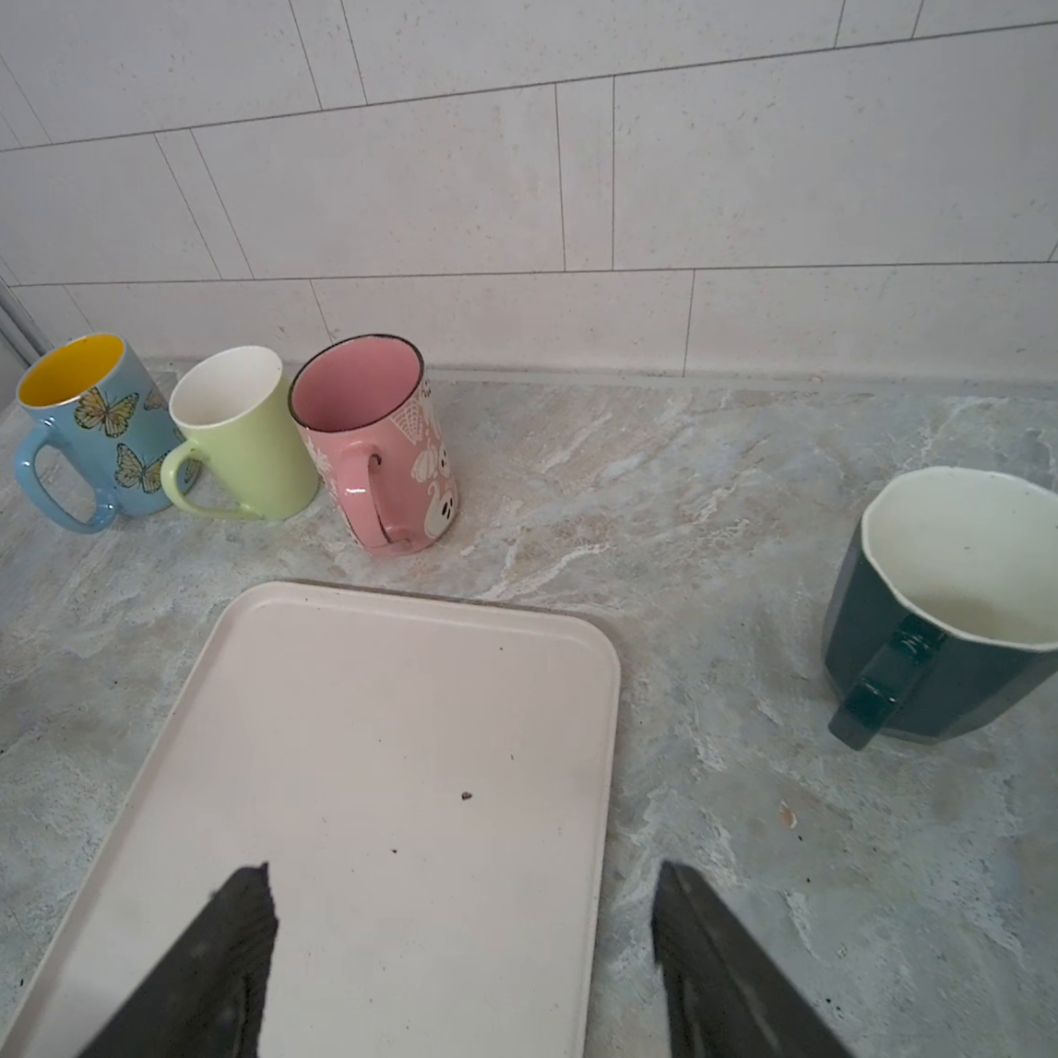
To wedge a folded napkin into the gap between the pink ghost mug @ column 359, row 395 and the teal mug @ column 119, row 429, which side of the pink ghost mug @ column 359, row 395 should it go against, from the camera's view: right or left?
Options: right | left
left
Were both items moved onto the same ray from the camera without changing their distances, which would be the occluded one, the handle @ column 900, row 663 or the pale green mug @ column 273, row 468?
Options: the handle | the pale green mug
the pale green mug
Suppose a camera move to centre the handle is too small. Which side of centre will the handle still be on, left or right?
Options: left | right
right
Counting sideways only, which of the handle or the teal mug @ column 119, row 429 sits farther from the left side of the frame?
Options: the handle | the teal mug
the handle
